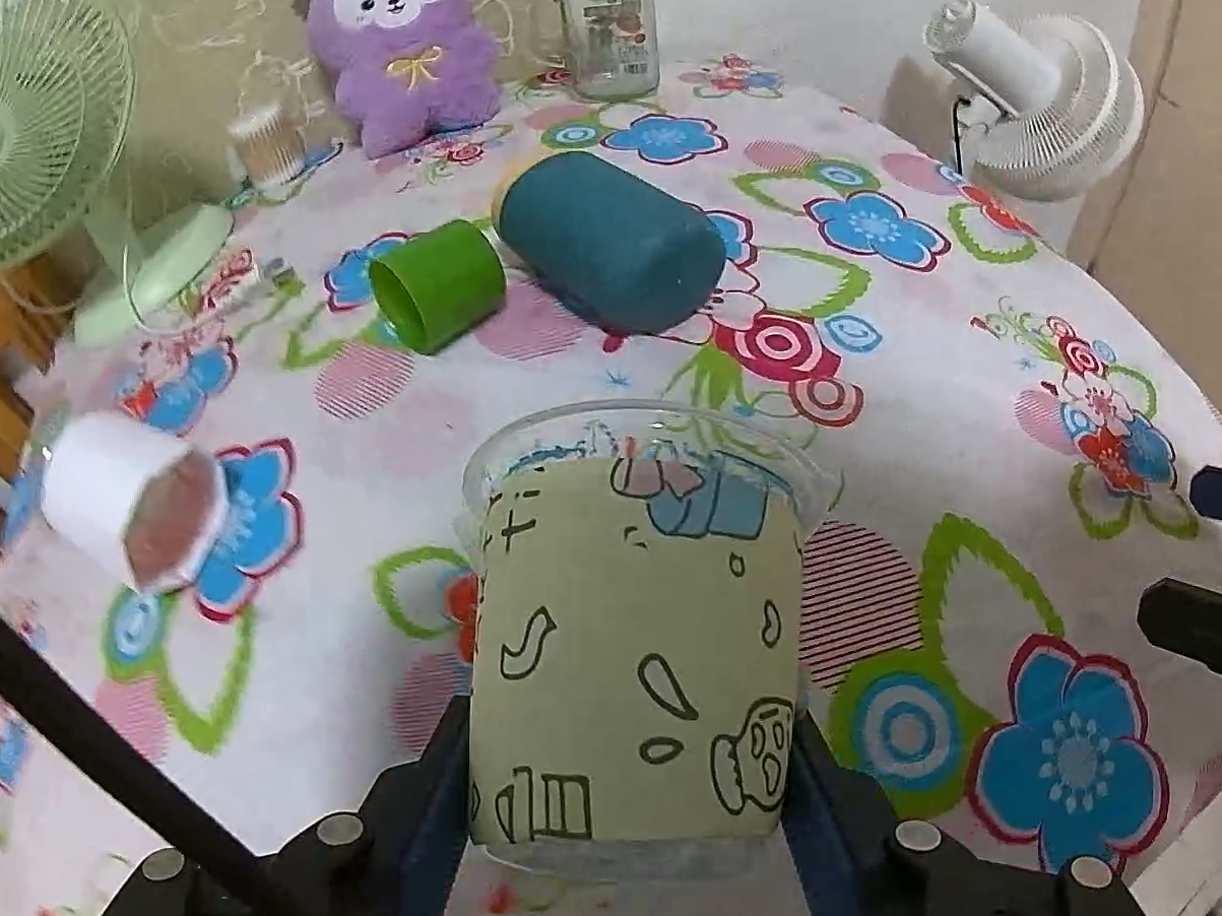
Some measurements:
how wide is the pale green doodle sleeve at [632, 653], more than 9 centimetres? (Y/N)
N
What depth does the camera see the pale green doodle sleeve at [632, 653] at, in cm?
9.4
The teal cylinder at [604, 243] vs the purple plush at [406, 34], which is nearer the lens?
teal cylinder
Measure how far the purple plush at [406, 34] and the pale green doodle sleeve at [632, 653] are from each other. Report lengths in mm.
505
